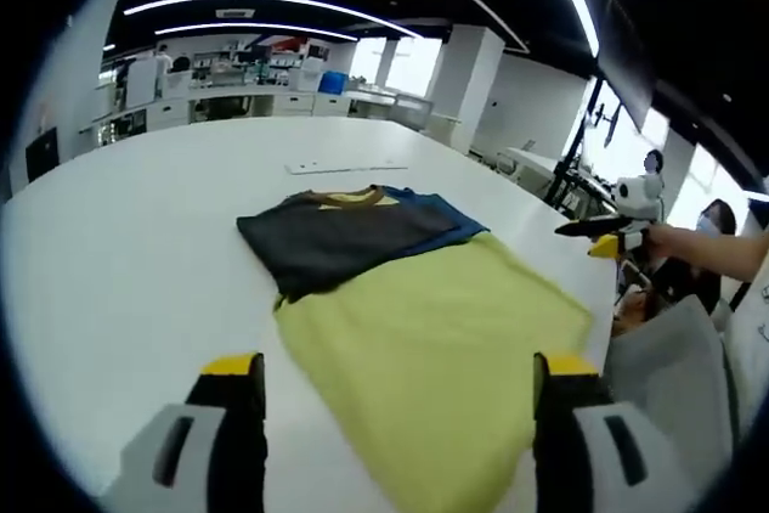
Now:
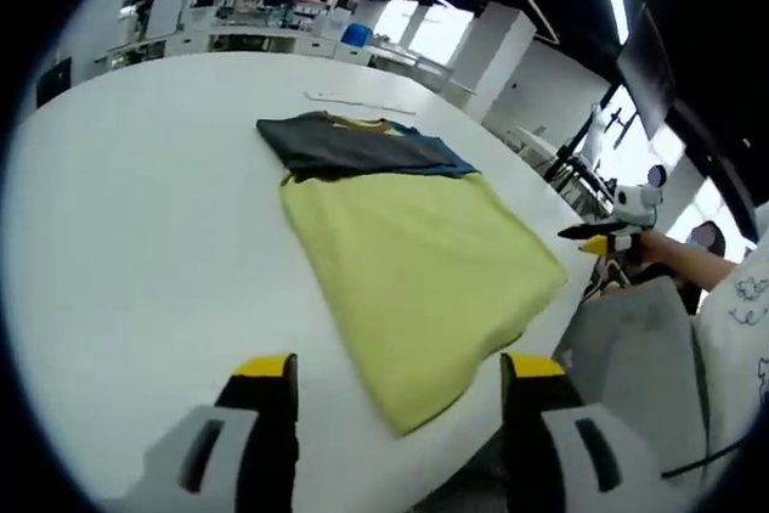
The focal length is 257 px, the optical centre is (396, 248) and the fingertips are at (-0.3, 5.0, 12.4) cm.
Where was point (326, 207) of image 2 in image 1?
[327, 327]
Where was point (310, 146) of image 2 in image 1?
[300, 251]
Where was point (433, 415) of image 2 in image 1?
out of view
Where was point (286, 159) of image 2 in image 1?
[275, 273]
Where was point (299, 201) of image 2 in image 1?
[297, 327]
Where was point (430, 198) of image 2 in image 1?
[439, 280]
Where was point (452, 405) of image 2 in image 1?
[493, 510]
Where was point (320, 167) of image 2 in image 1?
[314, 279]
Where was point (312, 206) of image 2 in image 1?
[313, 330]
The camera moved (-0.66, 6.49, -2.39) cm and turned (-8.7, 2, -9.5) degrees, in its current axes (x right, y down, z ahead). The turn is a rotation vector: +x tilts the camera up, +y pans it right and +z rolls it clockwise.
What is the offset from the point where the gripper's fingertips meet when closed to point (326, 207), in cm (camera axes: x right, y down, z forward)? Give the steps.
In image 1: (327, 327)
Lens distortion: too large to triangulate
Estimated depth ≈ 23.3 cm
Right of the camera ≈ -6.6 cm
Down from the camera ≈ -3.9 cm
Offset = (right, down, depth) - fingertips = (-6.6, -3.9, 23.3) - (-0.3, 5.0, 12.4) = (-6.3, -8.9, 10.9) cm
Would closing now pinch that exact spot? no
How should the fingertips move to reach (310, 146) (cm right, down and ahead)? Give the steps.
In image 1: (300, 251)
Lens distortion: too large to triangulate
Estimated depth ≈ 28.8 cm
Right of the camera ≈ -10.7 cm
Down from the camera ≈ -12.6 cm
Offset = (right, down, depth) - fingertips = (-10.7, -12.6, 28.8) - (-0.3, 5.0, 12.4) = (-10.4, -17.6, 16.4) cm
Would closing now pinch that exact spot? no
